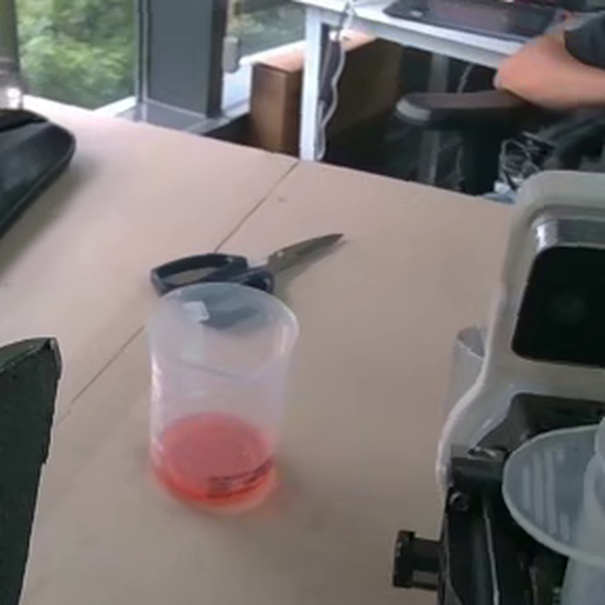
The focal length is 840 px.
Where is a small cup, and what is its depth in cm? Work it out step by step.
Pixel: (220, 338)
Endpoints: (223, 285), (223, 506)
Apparent size = 506 - 285 = 221 px
Real size ≈ 11.0 cm
Distance = focal length * real size / apparent size = 840 * 11.0 / 221 = 41.8 cm
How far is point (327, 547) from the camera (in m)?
0.399
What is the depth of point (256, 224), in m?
0.672
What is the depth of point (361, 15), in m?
1.406
